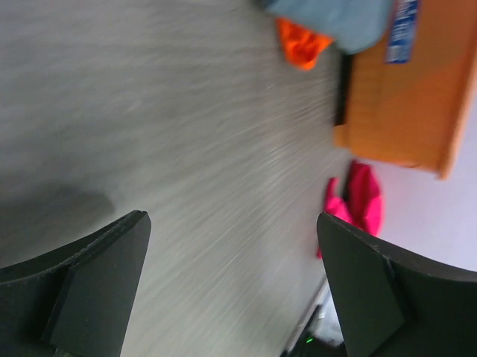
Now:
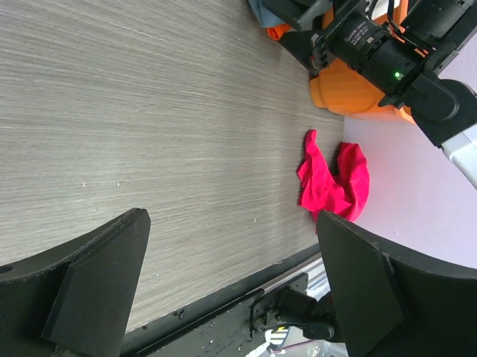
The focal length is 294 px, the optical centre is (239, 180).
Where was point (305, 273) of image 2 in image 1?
[320, 305]
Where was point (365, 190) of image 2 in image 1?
[380, 220]
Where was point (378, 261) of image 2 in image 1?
on the gripper
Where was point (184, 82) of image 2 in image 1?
[221, 259]
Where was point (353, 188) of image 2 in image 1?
[369, 222]
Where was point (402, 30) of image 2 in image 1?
moved
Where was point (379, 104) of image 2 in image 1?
moved
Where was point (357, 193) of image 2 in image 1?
[373, 226]
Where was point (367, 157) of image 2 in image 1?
[377, 169]
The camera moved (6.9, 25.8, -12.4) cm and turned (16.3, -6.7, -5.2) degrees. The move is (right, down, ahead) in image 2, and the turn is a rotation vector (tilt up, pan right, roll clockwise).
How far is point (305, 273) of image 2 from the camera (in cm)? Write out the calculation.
In image 1: (320, 305)
Lens distortion: small
With the camera's turn undone = (320, 305) rotated by (-16.3, 6.7, 5.2) degrees = (360, 441)
Disparity in y = 441 - 273 = 168 px
Pixels from centre = 441 - 180 = 261 px
Depth = (focal length · move down - pixels from centre · move ahead) / disparity = (294 · 25.8 - 261 · (-12.4)) / 168 = (7585.2 - (-3236.4)) / 168 = 10821.6 / 168 = 64.4 cm
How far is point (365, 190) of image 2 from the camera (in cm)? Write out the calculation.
In image 1: (380, 220)
Lens distortion: small
With the camera's turn undone = (380, 220) rotated by (-16.3, 6.7, 5.2) degrees = (432, 335)
Disparity in y = 335 - 190 = 145 px
Pixels from centre = 335 - 180 = 155 px
Depth = (focal length · move down - pixels from centre · move ahead) / disparity = (294 · 25.8 - 155 · (-12.4)) / 145 = (7585.2 - (-1922)) / 145 = 9507.2 / 145 = 65.6 cm
